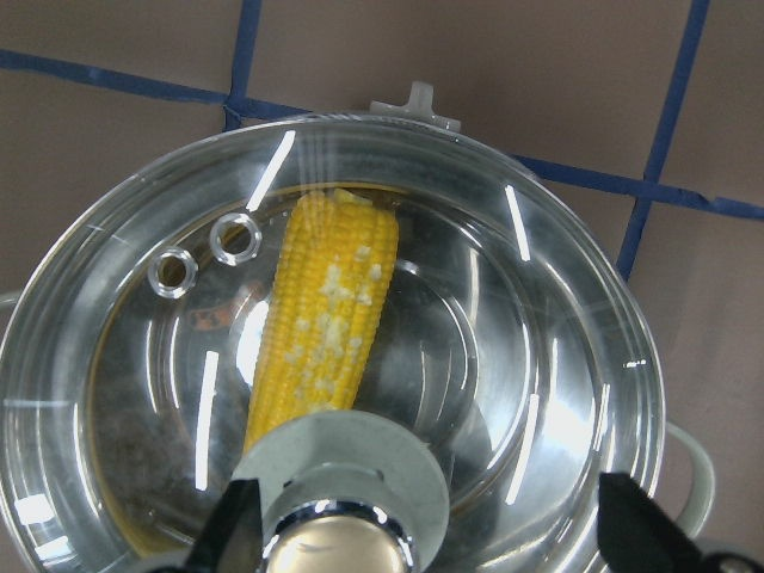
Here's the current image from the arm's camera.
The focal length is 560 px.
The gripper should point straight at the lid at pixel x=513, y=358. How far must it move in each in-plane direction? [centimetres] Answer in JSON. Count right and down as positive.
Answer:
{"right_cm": 5.4, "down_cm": -0.7}
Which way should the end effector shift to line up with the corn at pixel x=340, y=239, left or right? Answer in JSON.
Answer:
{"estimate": "left"}
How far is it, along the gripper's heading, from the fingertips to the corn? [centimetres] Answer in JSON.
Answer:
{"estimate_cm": 8.4}
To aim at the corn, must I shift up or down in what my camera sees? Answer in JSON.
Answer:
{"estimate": "up"}
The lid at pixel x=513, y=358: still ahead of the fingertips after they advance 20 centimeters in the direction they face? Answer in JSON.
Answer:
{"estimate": false}
